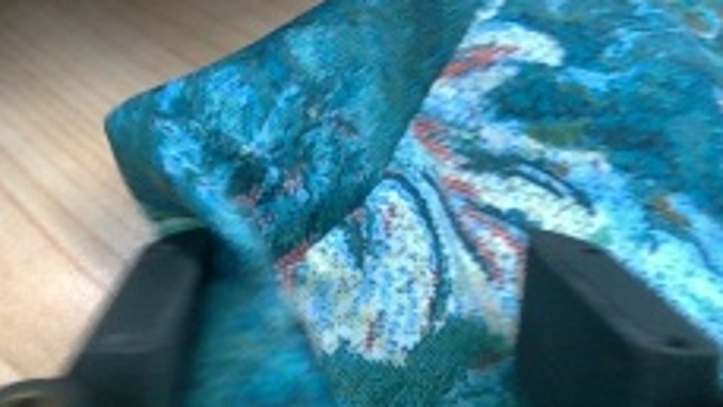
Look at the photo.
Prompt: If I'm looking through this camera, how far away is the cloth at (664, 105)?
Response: Roughly 12.6 cm.

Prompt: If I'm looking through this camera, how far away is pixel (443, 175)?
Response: Roughly 12.1 cm.

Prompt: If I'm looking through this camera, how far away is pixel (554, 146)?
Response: Roughly 12.4 cm.

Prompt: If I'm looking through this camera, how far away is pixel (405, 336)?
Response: Roughly 10.4 cm.

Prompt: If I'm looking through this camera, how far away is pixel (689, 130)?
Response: Roughly 12.5 cm.

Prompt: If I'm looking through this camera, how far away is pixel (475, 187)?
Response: Roughly 12.0 cm.

